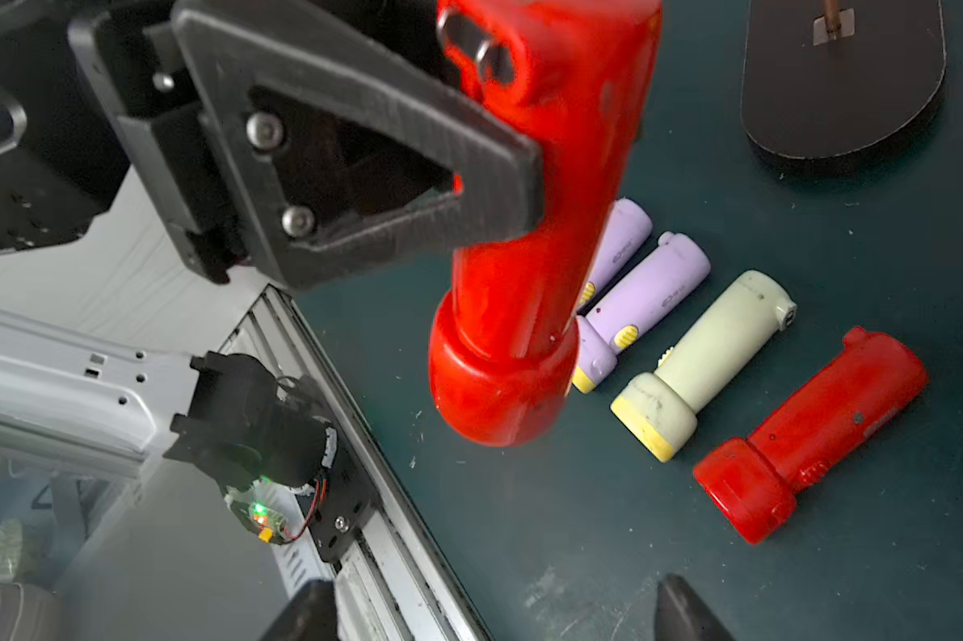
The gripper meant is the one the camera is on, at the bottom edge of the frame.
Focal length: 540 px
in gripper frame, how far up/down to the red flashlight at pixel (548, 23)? Up: 3.4 inches
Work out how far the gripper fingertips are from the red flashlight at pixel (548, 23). Approx. 3.8 inches
